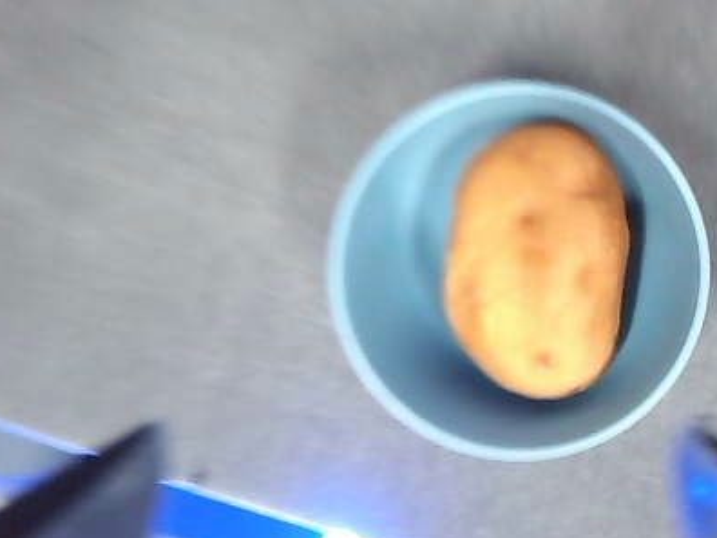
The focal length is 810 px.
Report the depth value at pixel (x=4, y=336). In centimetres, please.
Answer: 35.1 centimetres
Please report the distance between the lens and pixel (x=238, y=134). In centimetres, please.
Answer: 33.0 centimetres
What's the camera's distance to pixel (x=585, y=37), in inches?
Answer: 12.0 inches
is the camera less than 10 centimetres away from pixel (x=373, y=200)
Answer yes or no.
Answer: no
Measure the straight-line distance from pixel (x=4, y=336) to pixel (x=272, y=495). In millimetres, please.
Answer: 129 millimetres
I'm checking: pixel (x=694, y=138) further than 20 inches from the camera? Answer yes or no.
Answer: no
